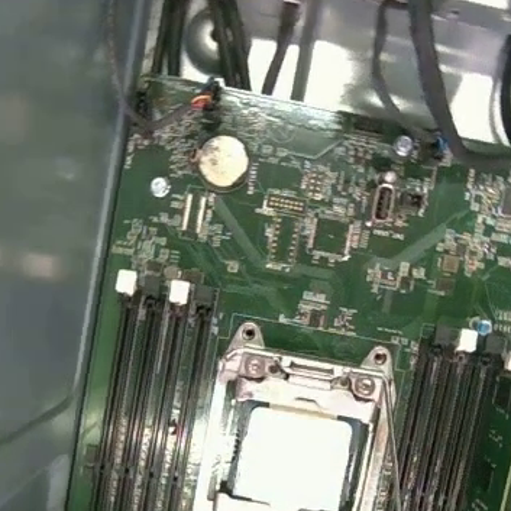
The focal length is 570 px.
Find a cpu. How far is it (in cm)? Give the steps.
Location: (291, 459)
Edges: (240, 452), (346, 474)
Span in pixels = √((346 − 240)² + (474 − 452)²) = 108 px
Physical span ≈ 4.6 cm
Distance from the camera = focal length × physical span / span in pixels = 570 × 4.6 / 108 = 24.3 cm
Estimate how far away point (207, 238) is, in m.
0.240
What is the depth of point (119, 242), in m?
0.239
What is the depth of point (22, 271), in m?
0.166
